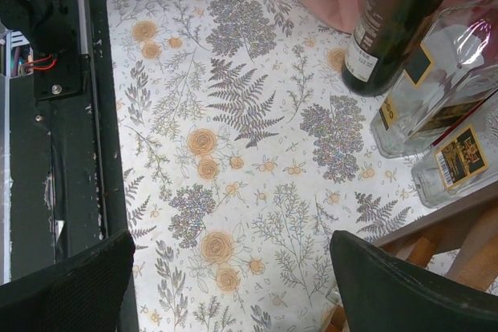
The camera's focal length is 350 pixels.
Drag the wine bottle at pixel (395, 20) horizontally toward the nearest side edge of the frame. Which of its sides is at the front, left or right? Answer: right
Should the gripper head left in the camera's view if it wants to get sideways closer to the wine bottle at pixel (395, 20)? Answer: no
